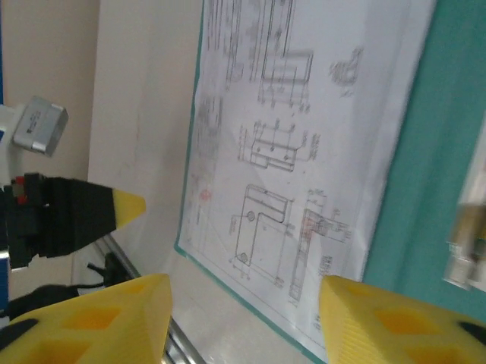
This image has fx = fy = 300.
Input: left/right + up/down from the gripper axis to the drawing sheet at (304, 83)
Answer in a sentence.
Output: 4.3 centimetres to the right and 3.9 centimetres up should do it.
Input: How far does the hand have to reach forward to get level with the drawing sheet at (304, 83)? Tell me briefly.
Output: Roughly 15.5 centimetres ahead of the tips.
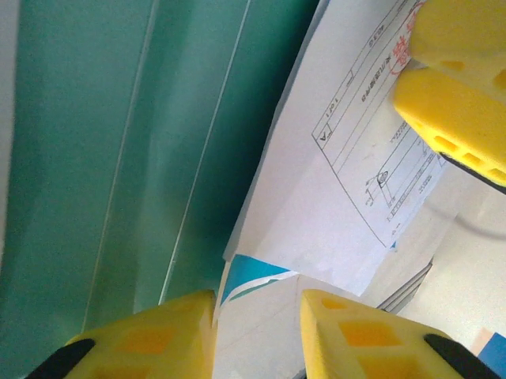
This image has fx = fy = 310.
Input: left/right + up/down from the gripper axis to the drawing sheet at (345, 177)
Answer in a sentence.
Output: 3.7 centimetres to the right and 1.9 centimetres up should do it.
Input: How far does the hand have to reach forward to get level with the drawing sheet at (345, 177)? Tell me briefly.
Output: Roughly 5.3 centimetres ahead of the tips.
